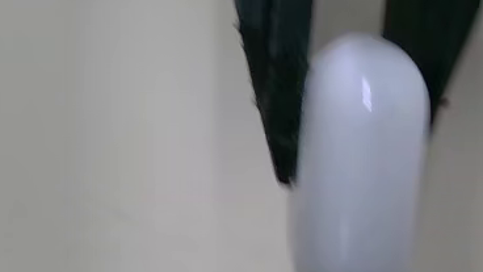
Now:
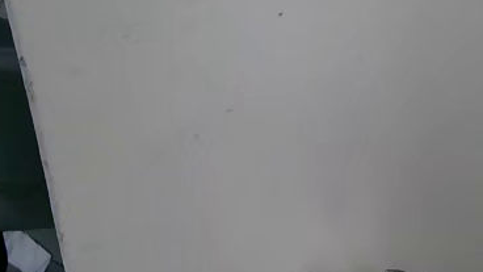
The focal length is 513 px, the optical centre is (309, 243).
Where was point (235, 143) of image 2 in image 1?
out of view
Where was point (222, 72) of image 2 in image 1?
out of view
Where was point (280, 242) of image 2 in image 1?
out of view
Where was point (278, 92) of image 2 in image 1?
out of view
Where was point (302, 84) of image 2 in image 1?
out of view
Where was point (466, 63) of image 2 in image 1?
out of view
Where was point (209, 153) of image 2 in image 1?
out of view
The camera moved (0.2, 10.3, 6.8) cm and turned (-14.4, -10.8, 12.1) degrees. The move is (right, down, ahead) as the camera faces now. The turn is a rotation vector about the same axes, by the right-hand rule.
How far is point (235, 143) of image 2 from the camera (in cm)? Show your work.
Same point in image 1: out of view, so can't triangulate
Depth ≈ 11.3 cm
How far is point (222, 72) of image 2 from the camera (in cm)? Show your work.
Same point in image 1: out of view, so can't triangulate
Depth ≈ 11.2 cm
